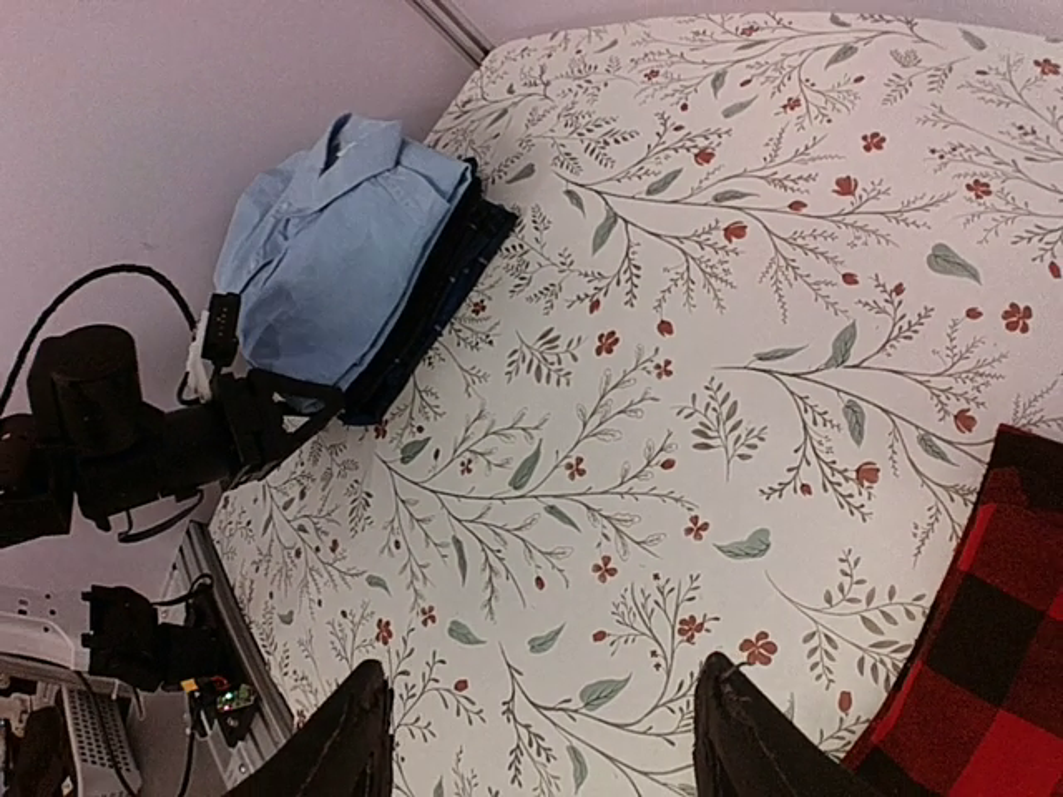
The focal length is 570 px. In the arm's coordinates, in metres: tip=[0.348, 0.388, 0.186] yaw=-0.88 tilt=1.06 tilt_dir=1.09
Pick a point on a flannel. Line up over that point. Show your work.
Flannel: at (969, 723)
Where the gripper would land: (771, 660)
Gap right in the picture ≈ 0.082 m
Gap up in the picture ≈ -0.038 m
Picture right, in the arm's axes = (cos(yaw), sin(yaw)) = (cos(-0.88), sin(-0.88)) = (0.637, -0.771)
Picture up, in the arm's axes = (-sin(yaw), cos(yaw)) = (0.771, 0.637)
Move = gap right × picture right + gap up × picture up = 0.082 × (0.637, -0.771) + (-0.038) × (0.771, 0.637) = (0.023, -0.087) m
New position = tip + move = (0.348, 0.388) + (0.023, -0.087) = (0.371, 0.301) m
Length of the move = √(0.023² + (-0.087)²) = 0.090 m
Already lined up (within 0.02 m)? 0.090 ≥ 0.02, so no
